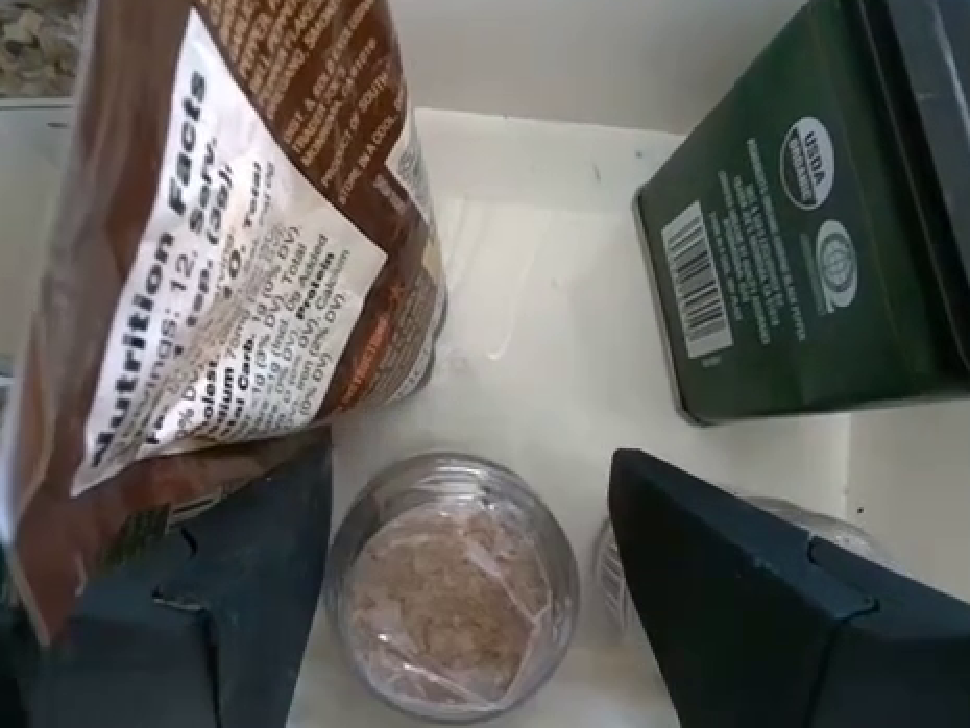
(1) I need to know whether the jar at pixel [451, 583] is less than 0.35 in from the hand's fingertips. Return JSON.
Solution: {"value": false}
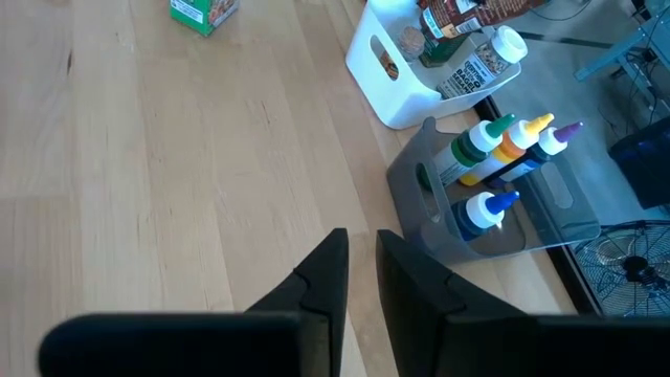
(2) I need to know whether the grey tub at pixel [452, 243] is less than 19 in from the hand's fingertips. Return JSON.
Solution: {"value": true}
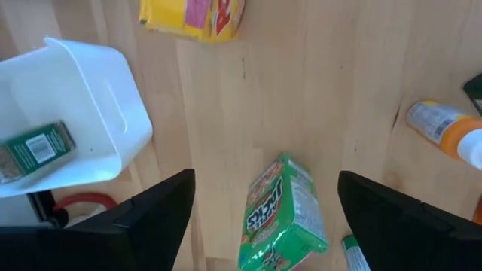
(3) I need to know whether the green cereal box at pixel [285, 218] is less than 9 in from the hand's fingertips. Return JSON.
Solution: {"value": true}
